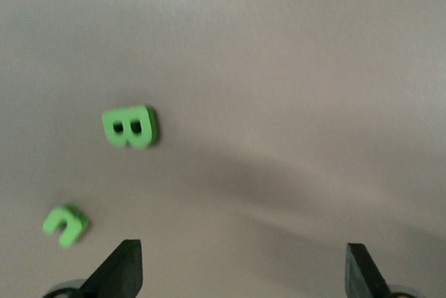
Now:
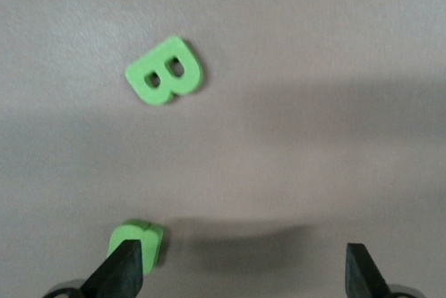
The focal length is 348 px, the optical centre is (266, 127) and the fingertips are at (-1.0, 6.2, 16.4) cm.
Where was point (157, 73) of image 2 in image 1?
[122, 123]
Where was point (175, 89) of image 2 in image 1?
[131, 141]
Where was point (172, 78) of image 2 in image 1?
[131, 132]
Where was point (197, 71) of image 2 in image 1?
[149, 135]
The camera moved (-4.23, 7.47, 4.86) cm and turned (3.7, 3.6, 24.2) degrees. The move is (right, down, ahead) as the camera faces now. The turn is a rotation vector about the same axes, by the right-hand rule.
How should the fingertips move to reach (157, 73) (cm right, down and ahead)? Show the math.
Match in image 1: (122, 123)
Lens distortion: small
Corrected for the turn = (122, 123) rotated by (-3.7, -3.6, -24.2) degrees = (111, 211)
Parallax in y = 211 - 73 = 138 px
Pixels from centre = 211 - 127 = 84 px
Depth = (focal length * move down - pixels from centre * move ahead) / parallax = (348 * 7.47 - 84 * 4.86) / 138 = (2599.56 - 408.24) / 138 = 2191.32 / 138 = 15.9 cm
Right of the camera = (x - centre x) * depth / focal length = (157 - 266) * 15.9 / 348 = -5.0 cm
Down from the camera = (y - centre y) * depth / focal length = (73 - 127) * 15.9 / 348 = -2.5 cm
From the fingertips = (right, down, depth) - fingertips = (-5.0, -2.5, 15.9) - (-1.0, 6.2, 16.4) = (-4.0, -8.7, -0.5) cm
Would the fingertips close on that exact spot? no
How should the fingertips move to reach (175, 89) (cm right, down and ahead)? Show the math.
Match in image 1: (131, 141)
Lens distortion: small
Corrected for the turn = (131, 141) rotated by (-3.7, -3.6, -24.2) degrees = (128, 224)
Parallax in y = 224 - 89 = 135 px
Pixels from centre = 224 - 127 = 97 px
Depth = (focal length * move down - pixels from centre * move ahead) / parallax = (348 * 7.47 - 97 * 4.86) / 135 = (2599.56 - 471.42) / 135 = 2128.14 / 135 = 15.8 cm
Right of the camera = (x - centre x) * depth / focal length = (175 - 266) * 15.8 / 348 = -4.1 cm
Down from the camera = (y - centre y) * depth / focal length = (89 - 127) * 15.8 / 348 = -1.7 cm
From the fingertips = (right, down, depth) - fingertips = (-4.1, -1.7, 15.8) - (-1.0, 6.2, 16.4) = (-3.1, -7.9, -0.6) cm
Would the fingertips close on that exact spot? no
